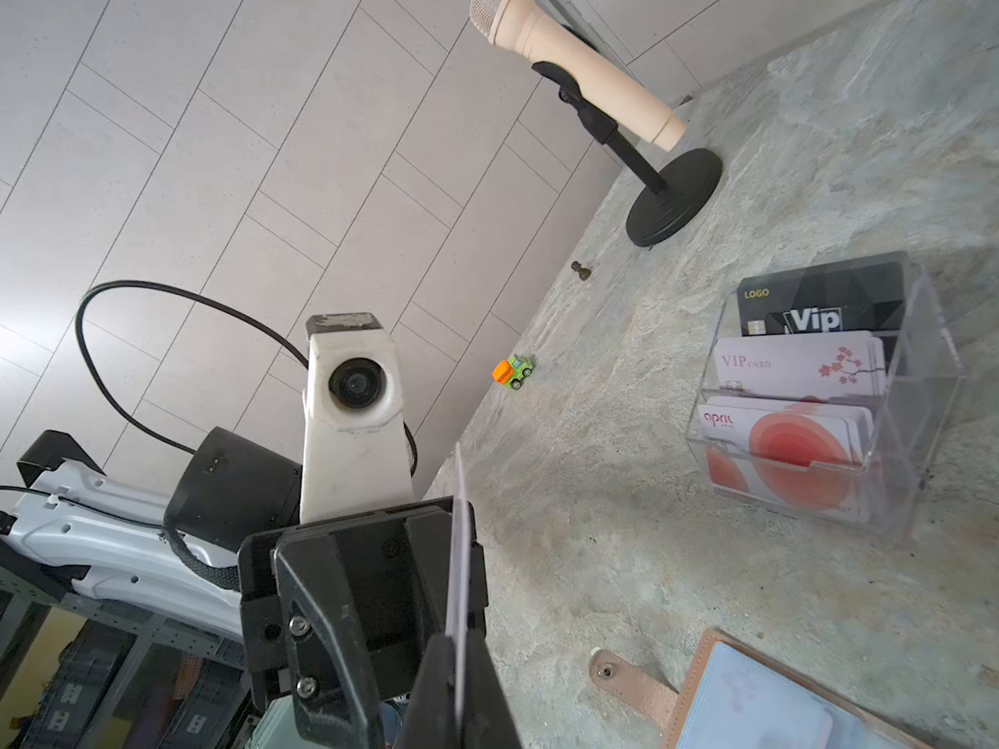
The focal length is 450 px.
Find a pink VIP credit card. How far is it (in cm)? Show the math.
Position in the image: (814, 364)
Opposite edges: (798, 334), (801, 398)
Apparent size = sqrt((801 - 798)^2 + (398 - 334)^2) = 64 px
Real size: about 3.4 cm
Distance from the camera = focal length * real size / apparent size = 450 * 3.4 / 64 = 23.9 cm
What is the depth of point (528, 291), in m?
0.78
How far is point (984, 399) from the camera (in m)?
0.22
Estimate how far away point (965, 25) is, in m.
0.33
